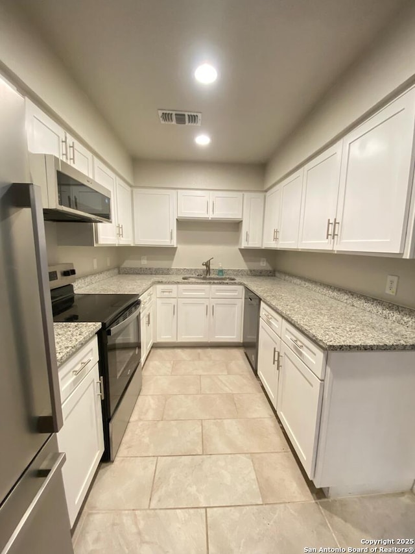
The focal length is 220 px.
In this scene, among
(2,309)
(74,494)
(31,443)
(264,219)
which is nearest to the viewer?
(2,309)

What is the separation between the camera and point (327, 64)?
143cm

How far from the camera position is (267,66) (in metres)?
1.46

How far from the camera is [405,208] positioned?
111cm

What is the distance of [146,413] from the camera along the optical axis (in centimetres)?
186

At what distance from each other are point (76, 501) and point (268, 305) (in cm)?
172

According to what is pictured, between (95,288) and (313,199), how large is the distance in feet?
7.61

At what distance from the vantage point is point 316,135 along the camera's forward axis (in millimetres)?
1836

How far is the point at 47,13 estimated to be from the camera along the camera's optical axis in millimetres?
1150

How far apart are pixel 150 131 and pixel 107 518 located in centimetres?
301

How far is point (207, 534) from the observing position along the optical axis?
1098 mm

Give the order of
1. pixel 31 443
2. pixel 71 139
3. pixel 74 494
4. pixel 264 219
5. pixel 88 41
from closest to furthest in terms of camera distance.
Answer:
pixel 31 443
pixel 74 494
pixel 88 41
pixel 71 139
pixel 264 219

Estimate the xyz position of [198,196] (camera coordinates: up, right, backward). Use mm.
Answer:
(1136, -124, -3121)

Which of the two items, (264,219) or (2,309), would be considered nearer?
(2,309)

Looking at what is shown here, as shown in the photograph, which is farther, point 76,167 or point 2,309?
point 76,167

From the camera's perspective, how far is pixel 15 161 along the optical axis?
1.81ft

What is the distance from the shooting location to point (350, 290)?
189cm

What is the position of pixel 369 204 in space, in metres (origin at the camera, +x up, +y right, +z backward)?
(0.43, 0.98, -1.33)

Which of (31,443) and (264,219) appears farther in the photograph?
(264,219)

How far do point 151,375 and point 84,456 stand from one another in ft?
4.12

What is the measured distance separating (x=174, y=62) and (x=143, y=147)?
1401mm

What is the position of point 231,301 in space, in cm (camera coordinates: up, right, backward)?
(-33, 32, -298)

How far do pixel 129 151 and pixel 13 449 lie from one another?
3110 millimetres
